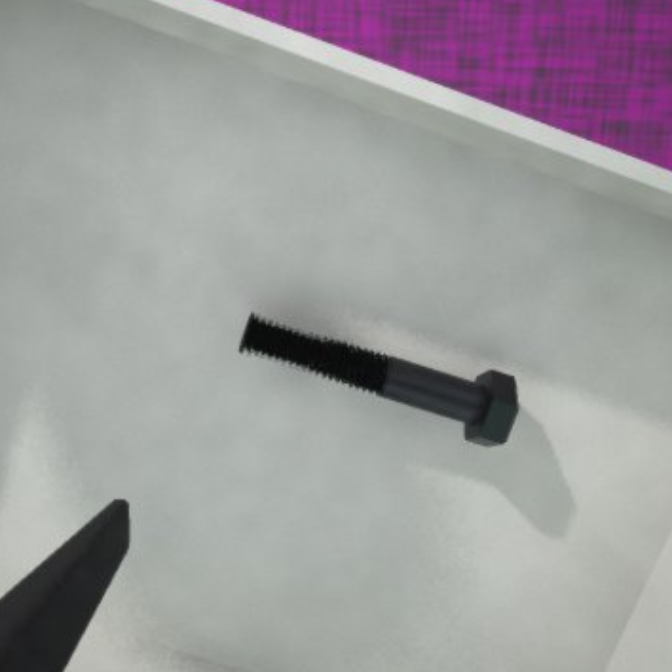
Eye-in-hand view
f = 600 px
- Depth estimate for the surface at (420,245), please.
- Around 166 mm
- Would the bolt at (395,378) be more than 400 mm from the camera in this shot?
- No
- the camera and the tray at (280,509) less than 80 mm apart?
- No
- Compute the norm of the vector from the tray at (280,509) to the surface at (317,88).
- Around 123 mm
